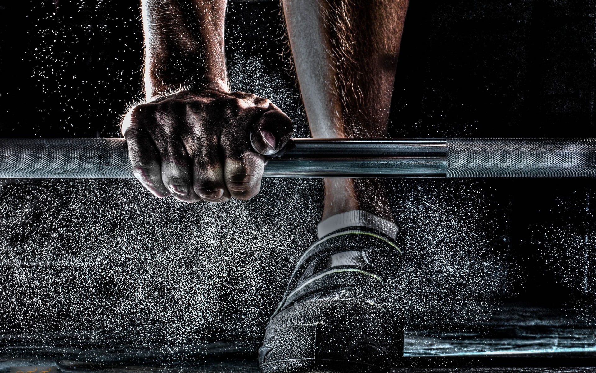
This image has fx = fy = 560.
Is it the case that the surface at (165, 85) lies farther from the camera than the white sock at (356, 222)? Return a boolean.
false

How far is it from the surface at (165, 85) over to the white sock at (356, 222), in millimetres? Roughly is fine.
around 223 millimetres

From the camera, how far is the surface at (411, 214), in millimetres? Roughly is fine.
around 704 millimetres

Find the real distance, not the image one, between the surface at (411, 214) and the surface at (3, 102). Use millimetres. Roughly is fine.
around 556 millimetres

